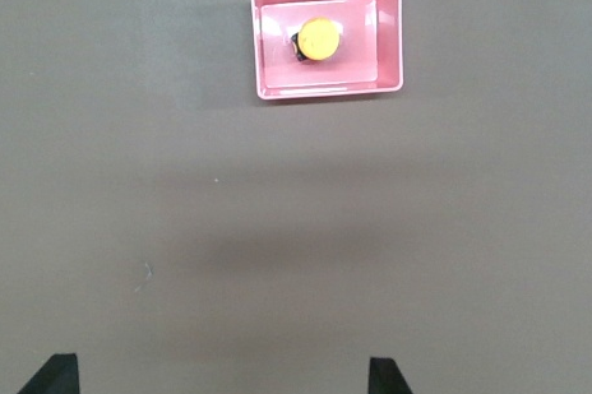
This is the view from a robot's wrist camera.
the yellow button at (x=318, y=36) breadth	3.8 cm
true distance the yellow button at (x=318, y=36) to the pink box at (x=364, y=4)	10.8 cm
